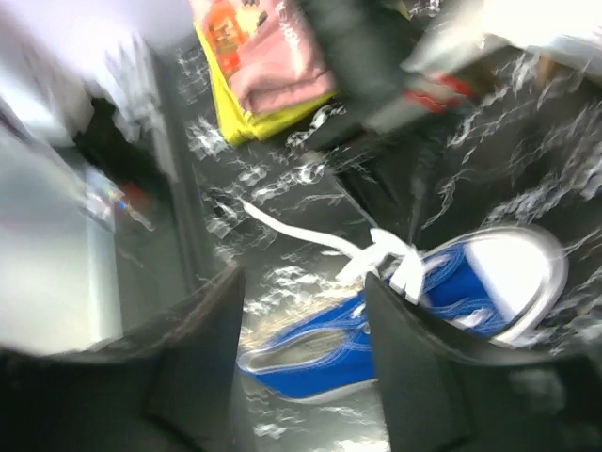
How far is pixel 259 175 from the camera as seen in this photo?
457 millimetres

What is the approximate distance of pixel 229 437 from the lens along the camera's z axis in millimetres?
346

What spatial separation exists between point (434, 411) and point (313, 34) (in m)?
0.197

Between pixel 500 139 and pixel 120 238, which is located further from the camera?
pixel 120 238

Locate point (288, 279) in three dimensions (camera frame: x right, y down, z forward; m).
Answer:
(-0.017, 0.052, 0.387)

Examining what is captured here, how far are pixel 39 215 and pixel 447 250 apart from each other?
2.036 ft

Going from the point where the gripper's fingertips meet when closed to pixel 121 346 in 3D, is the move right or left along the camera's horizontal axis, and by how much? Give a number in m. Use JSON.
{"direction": "left", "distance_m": 0.035}

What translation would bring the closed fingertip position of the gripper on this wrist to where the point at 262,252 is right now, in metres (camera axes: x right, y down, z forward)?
(-0.045, 0.006, 0.262)

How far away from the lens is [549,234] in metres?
0.314

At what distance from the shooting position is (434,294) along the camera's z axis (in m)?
0.288

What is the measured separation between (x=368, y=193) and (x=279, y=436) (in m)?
0.235

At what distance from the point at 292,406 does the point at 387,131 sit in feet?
0.861

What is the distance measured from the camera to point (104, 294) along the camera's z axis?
1.537 feet

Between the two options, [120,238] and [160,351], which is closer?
[160,351]

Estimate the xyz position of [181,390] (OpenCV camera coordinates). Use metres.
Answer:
(-0.027, 0.034, 0.079)

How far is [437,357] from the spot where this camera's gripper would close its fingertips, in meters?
0.086

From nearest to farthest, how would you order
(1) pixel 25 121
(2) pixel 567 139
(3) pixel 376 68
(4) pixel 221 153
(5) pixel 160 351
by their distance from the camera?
(5) pixel 160 351 < (3) pixel 376 68 < (2) pixel 567 139 < (1) pixel 25 121 < (4) pixel 221 153

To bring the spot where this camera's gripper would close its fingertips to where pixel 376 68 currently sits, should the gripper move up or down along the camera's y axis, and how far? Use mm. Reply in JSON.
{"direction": "up", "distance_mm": 102}

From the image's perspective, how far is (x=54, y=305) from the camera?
0.495 m

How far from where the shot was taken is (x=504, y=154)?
1.164 feet

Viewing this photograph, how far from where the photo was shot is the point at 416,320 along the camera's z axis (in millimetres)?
92

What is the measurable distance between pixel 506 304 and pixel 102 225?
509mm

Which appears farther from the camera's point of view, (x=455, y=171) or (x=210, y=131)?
(x=210, y=131)

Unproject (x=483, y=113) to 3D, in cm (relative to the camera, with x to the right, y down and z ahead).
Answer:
(18.6, -12.1, 38.0)

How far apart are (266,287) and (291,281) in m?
0.028

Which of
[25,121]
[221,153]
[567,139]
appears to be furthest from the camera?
[221,153]

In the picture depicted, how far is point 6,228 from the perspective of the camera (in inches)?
23.99
